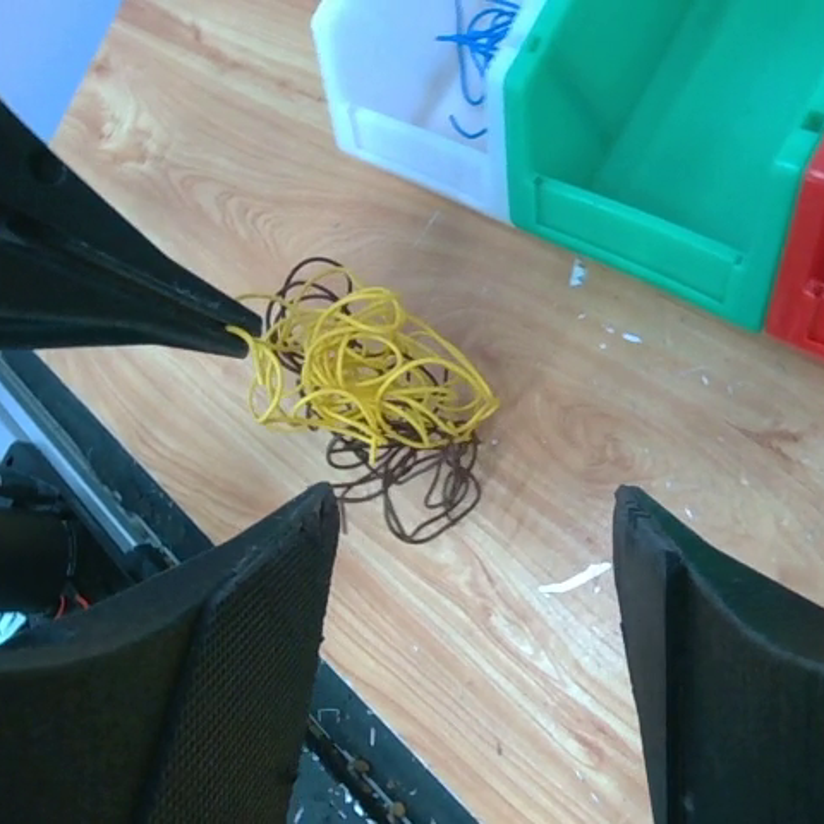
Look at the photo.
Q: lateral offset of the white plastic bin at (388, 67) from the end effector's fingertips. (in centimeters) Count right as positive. -5.5
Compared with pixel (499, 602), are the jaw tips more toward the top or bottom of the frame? top
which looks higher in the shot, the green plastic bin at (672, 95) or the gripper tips the green plastic bin at (672, 95)
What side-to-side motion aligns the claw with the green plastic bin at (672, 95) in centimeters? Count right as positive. 8.0
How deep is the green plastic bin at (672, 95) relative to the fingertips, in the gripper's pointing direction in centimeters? 24.2
